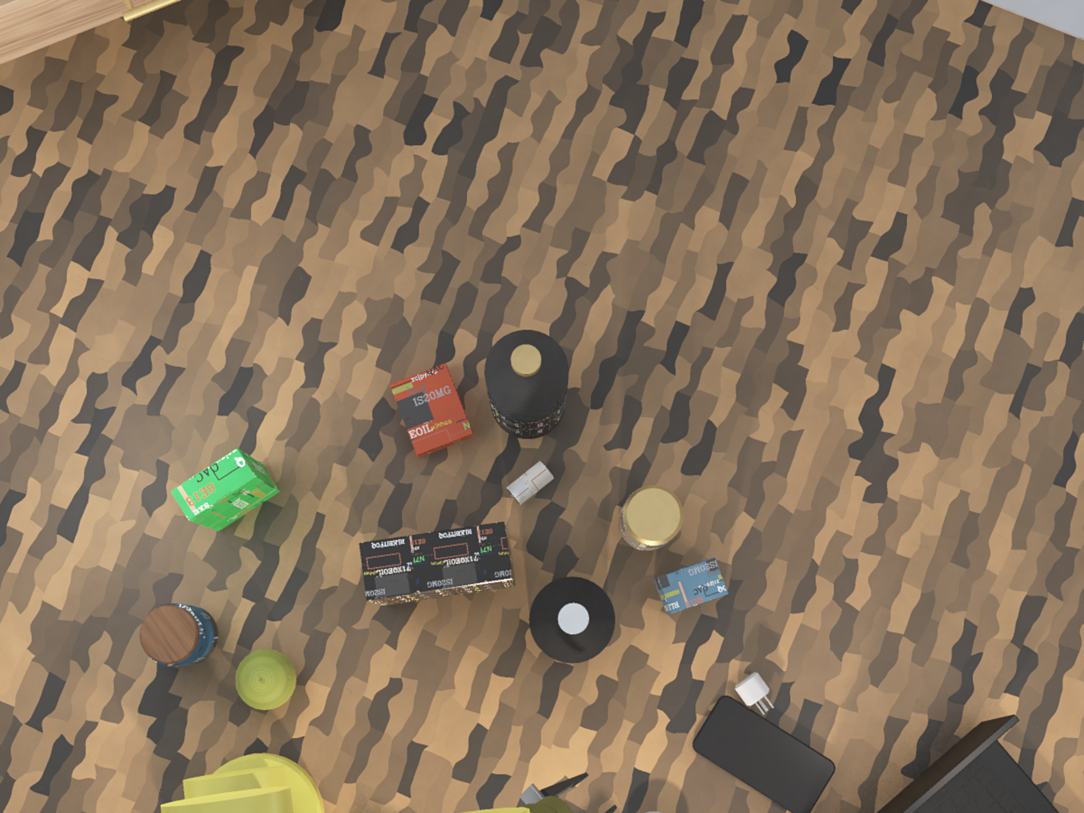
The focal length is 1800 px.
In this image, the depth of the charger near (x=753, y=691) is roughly 2.02 m.
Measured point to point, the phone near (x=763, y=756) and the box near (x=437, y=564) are 0.46 m apart.
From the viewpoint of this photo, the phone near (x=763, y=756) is 2.03 m away.
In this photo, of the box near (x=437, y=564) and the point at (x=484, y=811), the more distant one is the box near (x=437, y=564).
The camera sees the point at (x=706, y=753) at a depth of 2.03 m.
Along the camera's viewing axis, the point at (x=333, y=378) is 2.10 m out.
